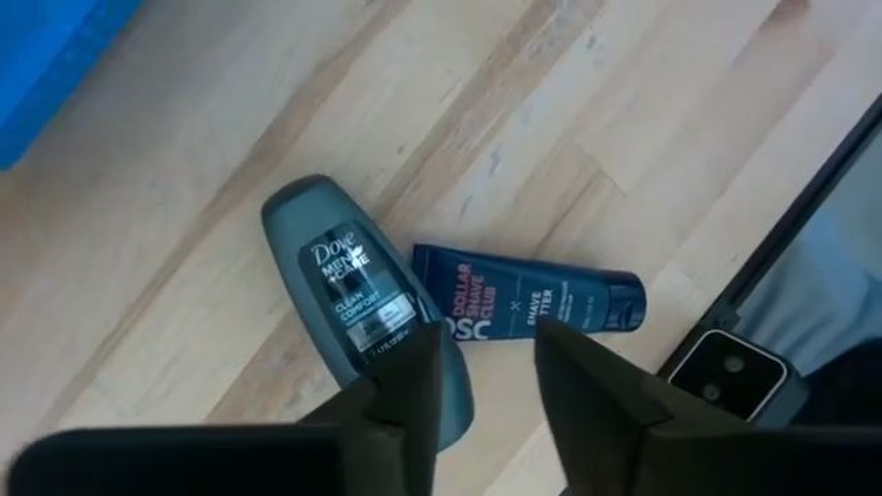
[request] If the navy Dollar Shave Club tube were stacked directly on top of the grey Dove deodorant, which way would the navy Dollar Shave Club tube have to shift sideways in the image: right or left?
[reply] left
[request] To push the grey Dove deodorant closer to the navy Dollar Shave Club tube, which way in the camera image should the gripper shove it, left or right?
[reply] right
